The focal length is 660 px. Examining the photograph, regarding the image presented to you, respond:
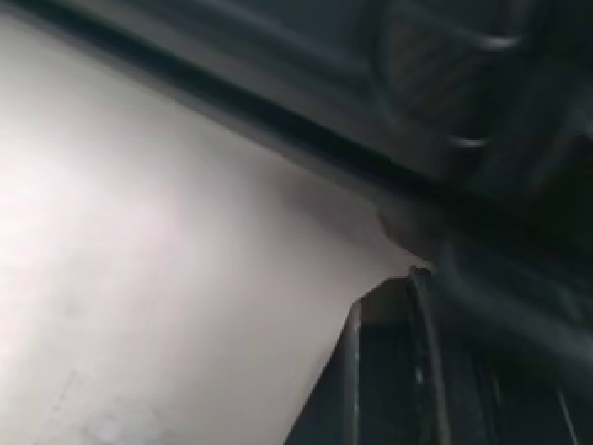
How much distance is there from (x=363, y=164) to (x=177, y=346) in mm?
47

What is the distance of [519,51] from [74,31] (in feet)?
0.178

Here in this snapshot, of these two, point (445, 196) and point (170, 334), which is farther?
point (170, 334)

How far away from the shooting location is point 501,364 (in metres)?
0.064

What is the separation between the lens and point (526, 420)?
0.059m

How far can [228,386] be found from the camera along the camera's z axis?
0.097m

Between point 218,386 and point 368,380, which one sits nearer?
point 368,380

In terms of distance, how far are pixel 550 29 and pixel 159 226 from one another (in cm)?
7.3

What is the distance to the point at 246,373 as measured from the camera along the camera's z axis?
0.097 metres

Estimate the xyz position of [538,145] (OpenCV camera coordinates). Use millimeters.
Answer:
(20, -6, 53)

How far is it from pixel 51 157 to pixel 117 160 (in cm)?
1.1

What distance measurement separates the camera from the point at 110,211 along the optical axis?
0.109m

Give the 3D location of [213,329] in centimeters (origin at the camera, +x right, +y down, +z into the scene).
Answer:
(-1.2, 1.6, 10.0)

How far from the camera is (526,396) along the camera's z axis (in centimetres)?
6.1

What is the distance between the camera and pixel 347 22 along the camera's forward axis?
0.199ft

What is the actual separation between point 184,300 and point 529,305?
5.8cm

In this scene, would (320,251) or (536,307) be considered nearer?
(536,307)

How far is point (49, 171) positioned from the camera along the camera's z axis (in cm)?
11.3

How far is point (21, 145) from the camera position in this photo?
11.6cm

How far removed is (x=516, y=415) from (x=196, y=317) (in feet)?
0.179

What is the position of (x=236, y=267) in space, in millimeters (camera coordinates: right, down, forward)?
(-9, 7, 103)
